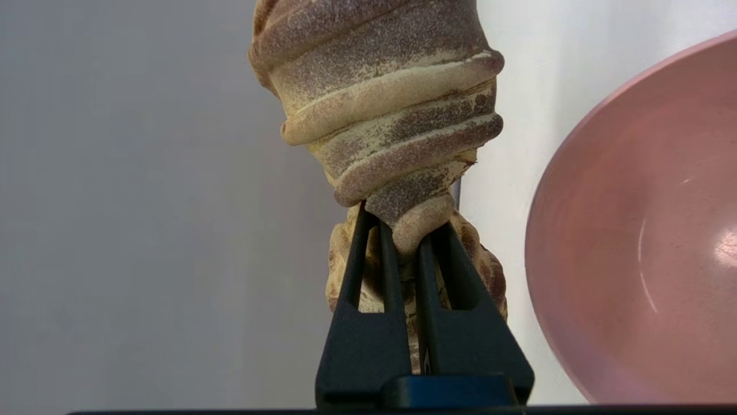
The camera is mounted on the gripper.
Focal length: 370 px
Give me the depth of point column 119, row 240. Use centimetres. That's 34.1 centimetres.
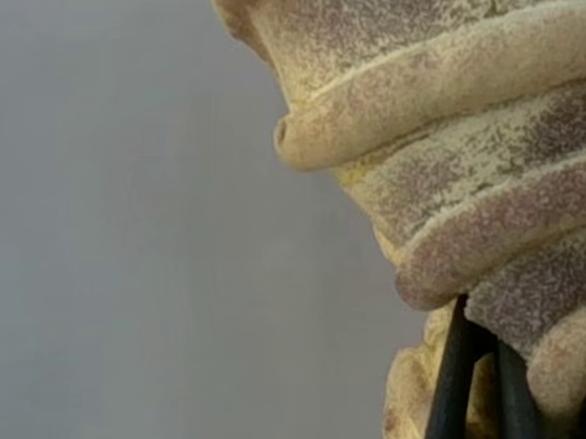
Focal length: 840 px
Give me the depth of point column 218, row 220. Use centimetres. That's 36.0 centimetres.
